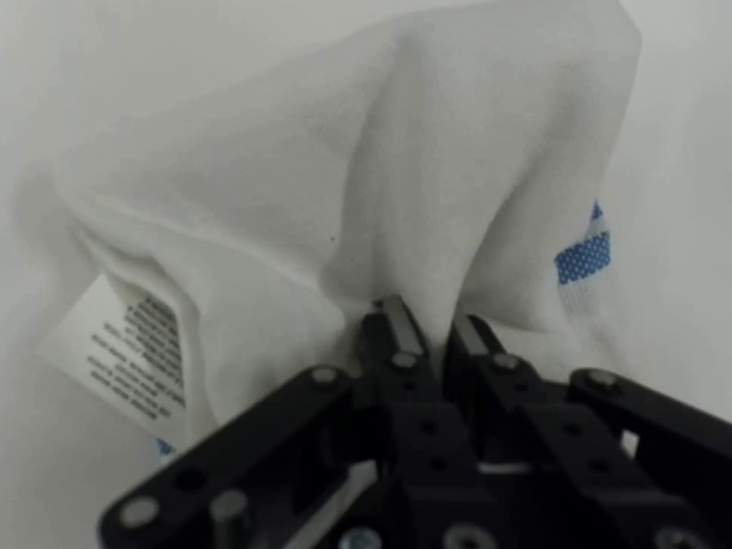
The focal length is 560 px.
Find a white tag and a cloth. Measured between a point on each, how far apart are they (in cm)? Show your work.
White tag: at (110, 345), depth ≈ 16.5 cm
Cloth: at (385, 172), depth ≈ 15.3 cm
Gap across the image ≈ 9.4 cm
Depth gap = 16.5 - 15.3 = 1.2 cm
Straight-line distance = √(gap across the image² + depth gap²) = √(9.4² + 1.2²) = 9.5 cm
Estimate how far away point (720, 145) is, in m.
0.190
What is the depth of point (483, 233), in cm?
15.1
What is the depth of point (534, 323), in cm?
16.3
